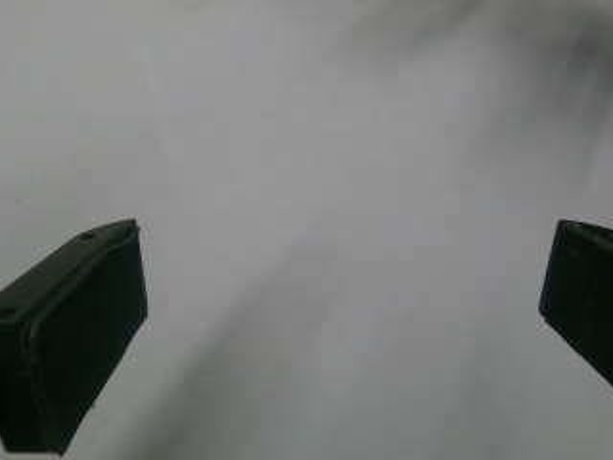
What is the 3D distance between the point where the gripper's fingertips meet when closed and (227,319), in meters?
0.062

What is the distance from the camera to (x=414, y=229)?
0.194 meters

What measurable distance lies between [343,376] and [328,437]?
2.1 cm

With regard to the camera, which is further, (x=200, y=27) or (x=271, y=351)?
(x=200, y=27)

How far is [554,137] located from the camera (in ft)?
0.838

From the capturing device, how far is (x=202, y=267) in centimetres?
15.9

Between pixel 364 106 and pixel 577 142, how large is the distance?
5.49 inches

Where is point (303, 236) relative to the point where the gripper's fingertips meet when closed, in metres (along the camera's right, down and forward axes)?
(-0.009, 0.001, 0.066)

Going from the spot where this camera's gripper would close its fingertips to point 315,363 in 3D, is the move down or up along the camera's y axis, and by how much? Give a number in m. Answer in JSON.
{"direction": "down", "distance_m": 0.047}

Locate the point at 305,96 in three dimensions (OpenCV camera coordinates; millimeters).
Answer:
(-1, -70, 220)

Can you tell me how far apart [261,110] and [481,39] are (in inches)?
7.18

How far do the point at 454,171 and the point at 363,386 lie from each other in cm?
12.5

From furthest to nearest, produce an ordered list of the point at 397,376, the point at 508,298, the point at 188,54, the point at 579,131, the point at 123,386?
the point at 579,131 > the point at 188,54 > the point at 508,298 > the point at 397,376 > the point at 123,386

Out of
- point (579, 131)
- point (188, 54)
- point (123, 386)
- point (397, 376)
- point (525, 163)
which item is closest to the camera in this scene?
point (123, 386)

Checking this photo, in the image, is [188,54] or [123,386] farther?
[188,54]

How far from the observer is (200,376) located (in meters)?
0.140

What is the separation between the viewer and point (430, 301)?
0.579 feet

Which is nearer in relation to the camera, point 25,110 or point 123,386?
point 123,386

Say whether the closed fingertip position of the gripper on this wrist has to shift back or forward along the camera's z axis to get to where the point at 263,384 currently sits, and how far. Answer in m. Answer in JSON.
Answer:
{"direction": "forward", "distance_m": 0.032}

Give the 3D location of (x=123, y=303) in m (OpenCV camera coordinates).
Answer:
(-0.037, 0.015, 0.083)

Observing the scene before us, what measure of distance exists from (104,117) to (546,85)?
275 millimetres

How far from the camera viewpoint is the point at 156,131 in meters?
0.186

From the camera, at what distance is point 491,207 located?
8.38 inches

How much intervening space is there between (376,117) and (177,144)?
10.6 cm

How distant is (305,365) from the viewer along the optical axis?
151 mm

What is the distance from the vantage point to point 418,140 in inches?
8.84

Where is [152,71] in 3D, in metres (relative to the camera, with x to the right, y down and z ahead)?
(-0.076, -0.078, 0.203)
